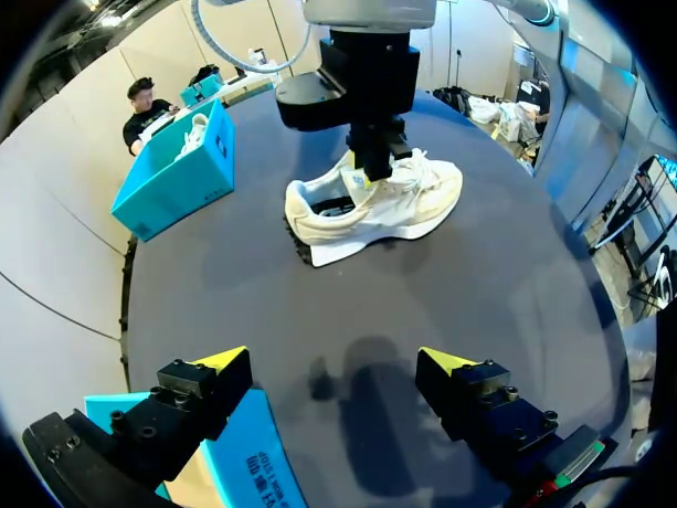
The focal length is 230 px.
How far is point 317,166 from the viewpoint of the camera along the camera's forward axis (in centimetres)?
46.4

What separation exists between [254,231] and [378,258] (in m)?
0.224

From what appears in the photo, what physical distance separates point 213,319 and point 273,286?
11.7cm

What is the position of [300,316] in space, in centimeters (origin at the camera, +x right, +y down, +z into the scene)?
(-5.2, 8.6, 31.1)

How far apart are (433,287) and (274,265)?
0.241 meters

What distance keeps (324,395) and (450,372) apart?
23.1 cm

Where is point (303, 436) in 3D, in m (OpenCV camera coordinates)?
(-0.044, 0.231, 0.227)

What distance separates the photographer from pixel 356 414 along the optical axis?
0.773ft

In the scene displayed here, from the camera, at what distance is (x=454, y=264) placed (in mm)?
313

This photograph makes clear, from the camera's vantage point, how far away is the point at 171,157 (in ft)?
2.020

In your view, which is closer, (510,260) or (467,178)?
(510,260)

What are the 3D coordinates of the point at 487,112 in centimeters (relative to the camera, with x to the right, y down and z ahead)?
(149.8, -144.3, 167.0)

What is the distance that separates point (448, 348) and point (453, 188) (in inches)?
9.02

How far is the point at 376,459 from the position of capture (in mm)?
200

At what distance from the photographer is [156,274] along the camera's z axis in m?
0.399

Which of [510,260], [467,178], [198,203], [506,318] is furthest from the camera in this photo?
[198,203]

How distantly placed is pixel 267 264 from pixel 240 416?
234 mm

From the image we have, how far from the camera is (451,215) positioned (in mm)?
354

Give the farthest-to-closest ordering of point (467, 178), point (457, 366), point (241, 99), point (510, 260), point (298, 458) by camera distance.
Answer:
point (241, 99)
point (467, 178)
point (510, 260)
point (298, 458)
point (457, 366)

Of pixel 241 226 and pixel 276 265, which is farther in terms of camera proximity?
pixel 241 226

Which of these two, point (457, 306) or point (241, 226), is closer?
point (457, 306)

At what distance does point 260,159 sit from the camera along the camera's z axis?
51.7 centimetres

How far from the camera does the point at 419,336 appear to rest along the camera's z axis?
0.896 feet
